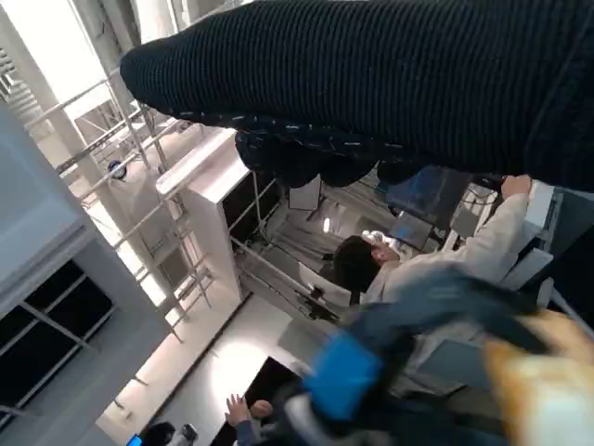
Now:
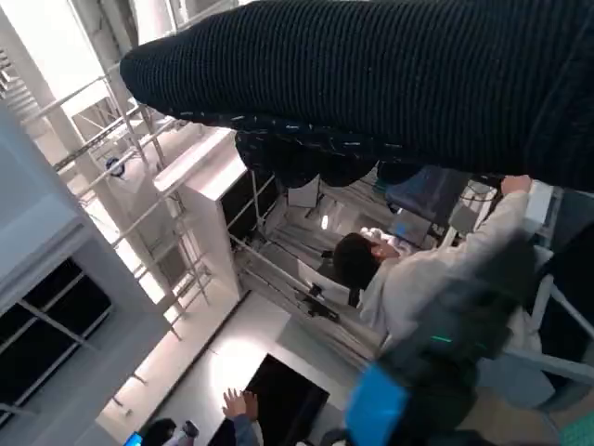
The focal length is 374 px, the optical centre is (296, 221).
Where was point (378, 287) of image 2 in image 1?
[378, 290]
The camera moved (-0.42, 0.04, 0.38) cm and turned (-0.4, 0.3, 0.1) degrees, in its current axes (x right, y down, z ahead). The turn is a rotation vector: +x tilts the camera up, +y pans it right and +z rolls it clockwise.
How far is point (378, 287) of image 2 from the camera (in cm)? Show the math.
Same point in image 1: (378, 290)
Lens distortion: small
Corrected for the turn = (378, 290) rotated by (0.4, -0.3, -0.1) degrees = (376, 287)
Parallax in x = 376 − 378 = -2 px, too small to triangulate
Estimated depth ≈ 123.5 cm
